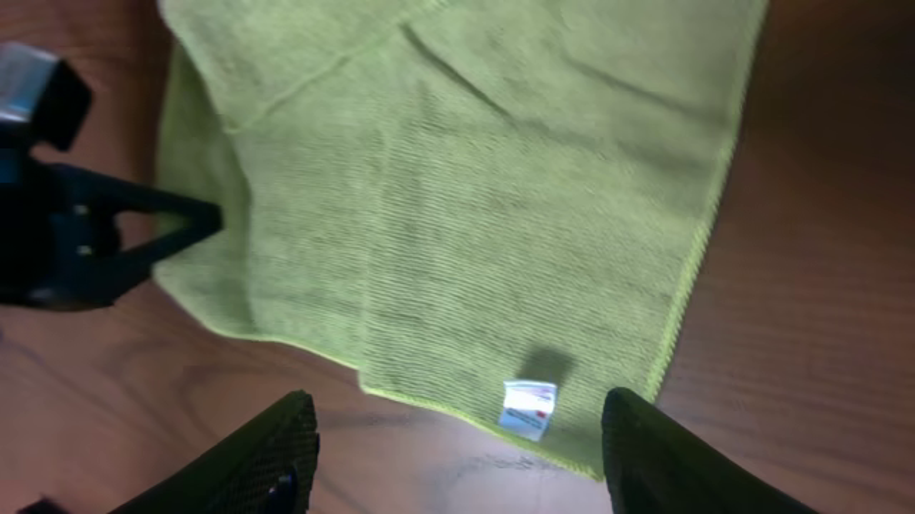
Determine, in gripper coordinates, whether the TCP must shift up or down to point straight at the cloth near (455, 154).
Up
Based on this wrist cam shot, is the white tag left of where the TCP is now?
No
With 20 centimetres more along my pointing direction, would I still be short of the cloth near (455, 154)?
No
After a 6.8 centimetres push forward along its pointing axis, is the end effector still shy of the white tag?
Yes
